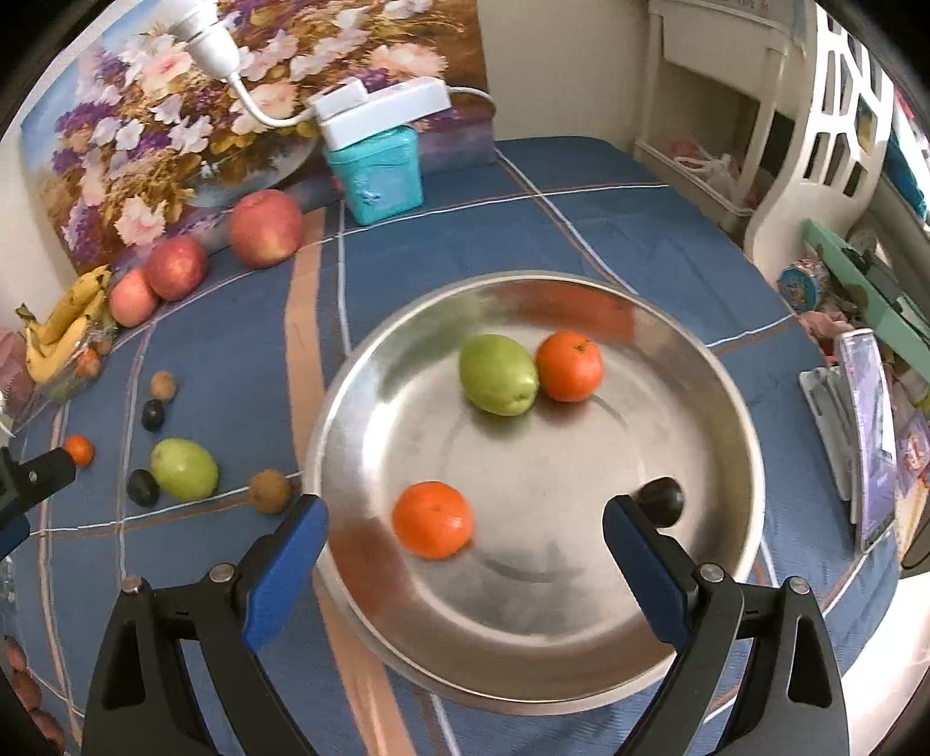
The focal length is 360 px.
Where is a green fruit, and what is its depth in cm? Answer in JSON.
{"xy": [499, 376], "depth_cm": 17.6}
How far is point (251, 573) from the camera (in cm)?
6.5
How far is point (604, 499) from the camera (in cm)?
17.4
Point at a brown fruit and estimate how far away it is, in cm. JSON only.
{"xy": [269, 489], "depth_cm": 17.0}
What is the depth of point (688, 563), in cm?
6.8
